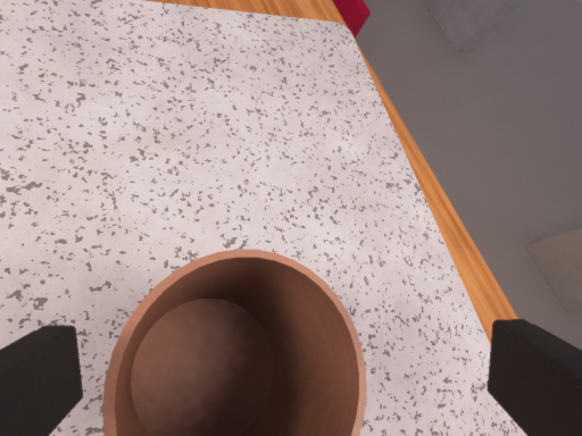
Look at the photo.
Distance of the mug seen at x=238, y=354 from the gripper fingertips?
13.0 cm
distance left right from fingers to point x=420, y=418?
9.2 cm right
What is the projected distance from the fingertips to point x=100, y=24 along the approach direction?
19.8 cm
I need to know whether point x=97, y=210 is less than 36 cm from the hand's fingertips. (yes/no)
Yes
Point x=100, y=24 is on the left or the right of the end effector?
Left
